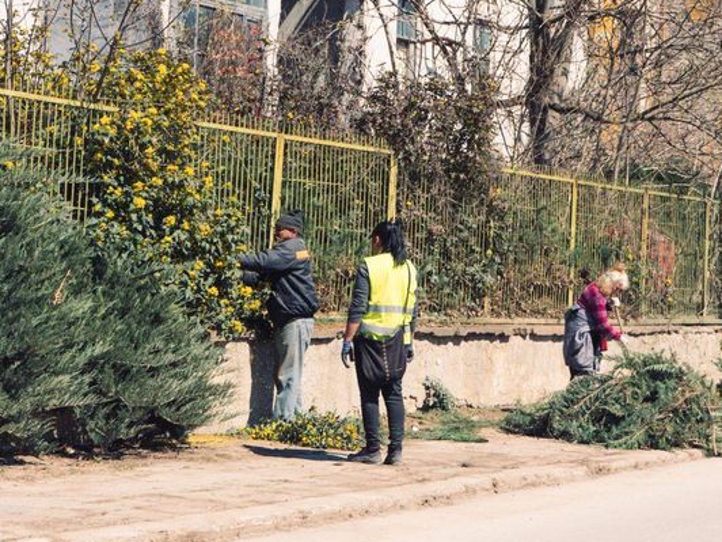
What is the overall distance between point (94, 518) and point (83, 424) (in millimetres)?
2990

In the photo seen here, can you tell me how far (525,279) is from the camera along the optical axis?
60.7 feet

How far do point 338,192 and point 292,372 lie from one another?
2.58 meters

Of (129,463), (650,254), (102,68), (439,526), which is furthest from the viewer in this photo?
(650,254)

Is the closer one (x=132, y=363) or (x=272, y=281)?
(x=132, y=363)

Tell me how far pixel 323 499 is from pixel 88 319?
8.29ft

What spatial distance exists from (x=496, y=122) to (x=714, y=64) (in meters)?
7.52

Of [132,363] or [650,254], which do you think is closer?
[132,363]

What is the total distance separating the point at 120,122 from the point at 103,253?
132 centimetres

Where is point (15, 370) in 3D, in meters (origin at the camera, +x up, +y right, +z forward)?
(-0.72, -2.51, 10.71)

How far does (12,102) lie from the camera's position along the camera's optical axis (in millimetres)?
12030

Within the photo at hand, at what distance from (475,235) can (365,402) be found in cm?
616

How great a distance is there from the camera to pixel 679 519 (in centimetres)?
999

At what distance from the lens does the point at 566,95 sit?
2426 cm

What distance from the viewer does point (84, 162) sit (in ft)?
41.0

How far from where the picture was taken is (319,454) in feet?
41.3

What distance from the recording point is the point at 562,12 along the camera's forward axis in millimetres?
20901

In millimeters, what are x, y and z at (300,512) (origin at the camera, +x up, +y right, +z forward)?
(-1548, -387, 9464)

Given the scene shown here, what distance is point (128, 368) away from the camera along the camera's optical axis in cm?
1163

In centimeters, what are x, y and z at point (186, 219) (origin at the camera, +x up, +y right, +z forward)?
(46, -155, 1312)

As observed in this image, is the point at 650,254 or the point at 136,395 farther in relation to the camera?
the point at 650,254

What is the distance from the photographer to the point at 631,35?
2224 centimetres

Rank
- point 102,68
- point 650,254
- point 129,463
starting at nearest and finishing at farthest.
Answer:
point 129,463 → point 102,68 → point 650,254
